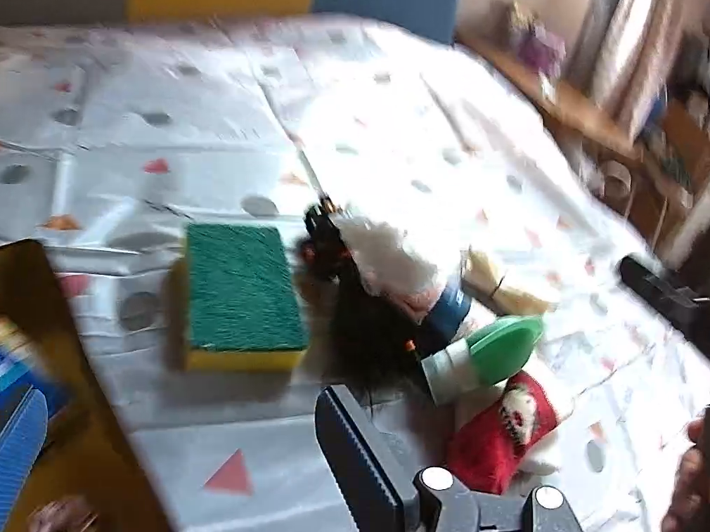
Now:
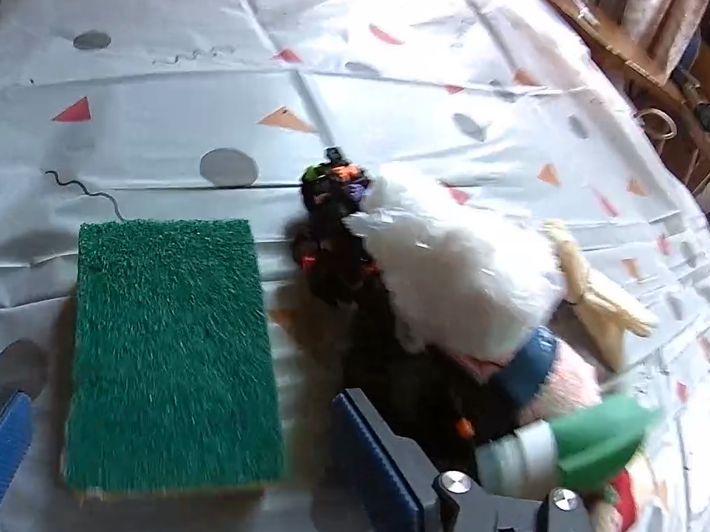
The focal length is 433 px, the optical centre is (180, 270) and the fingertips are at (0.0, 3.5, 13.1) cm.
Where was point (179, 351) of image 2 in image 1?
[246, 285]
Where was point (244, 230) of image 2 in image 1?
[276, 232]
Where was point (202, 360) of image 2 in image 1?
[259, 290]
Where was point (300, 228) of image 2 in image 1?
[303, 240]
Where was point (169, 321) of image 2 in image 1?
[240, 270]
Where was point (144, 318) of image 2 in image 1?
[226, 268]
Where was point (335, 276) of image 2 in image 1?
[325, 263]
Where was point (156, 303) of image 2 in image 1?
[232, 262]
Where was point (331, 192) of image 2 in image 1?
[322, 217]
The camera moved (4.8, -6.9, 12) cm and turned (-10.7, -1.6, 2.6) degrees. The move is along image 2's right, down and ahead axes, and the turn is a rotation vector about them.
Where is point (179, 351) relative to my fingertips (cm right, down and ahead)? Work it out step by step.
Same point in image 1: (246, 285)
Lens distortion: small
Corrected for the turn = (246, 285) rotated by (10.7, 1.6, -2.6) degrees = (258, 200)
Shift in y = 200 - 351 = -151 px
Pixels from centre = 200 - 270 = -70 px
Depth = (focal length · move down - pixels from centre · move ahead) / shift = (433 · (-6.9) - (-70) · 12) / (-151) = (-2987.7 - (-840)) / (-151) = -2147.7 / (-151) = 14.2 cm
Right of the camera = (x - centre x) · depth / focal length = (179 - 180) · 14.2 / 433 = 0.0 cm
Down from the camera = (y - centre y) · depth / focal length = (351 - 270) · 14.2 / 433 = 2.7 cm
From the fingertips = (right, down, depth) - fingertips = (0.0, 2.7, 14.2) - (0.0, 3.5, 13.1) = (0.0, -0.8, 1.1) cm
Would closing now pinch that exact spot? maybe
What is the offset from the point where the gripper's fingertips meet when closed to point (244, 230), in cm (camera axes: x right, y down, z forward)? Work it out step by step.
Same point in image 1: (276, 232)
Lens distortion: small
Corrected for the turn = (276, 232) rotated by (10.7, 1.6, -2.6) degrees = (289, 143)
Shift in y = 143 - 230 = -87 px
Pixels from centre = 143 - 270 = -127 px
Depth = (focal length · move down - pixels from centre · move ahead) / shift = (433 · (-6.9) - (-127) · 12) / (-87) = (-2987.7 - (-1524)) / (-87) = -1463.7 / (-87) = 16.8 cm
Right of the camera = (x - centre x) · depth / focal length = (244 - 180) · 16.8 / 433 = 2.5 cm
Down from the camera = (y - centre y) · depth / focal length = (230 - 270) · 16.8 / 433 = -1.6 cm
From the fingertips = (right, down, depth) - fingertips = (2.5, -1.6, 16.8) - (0.0, 3.5, 13.1) = (2.5, -5.1, 3.7) cm
Would closing now pinch that exact spot? no
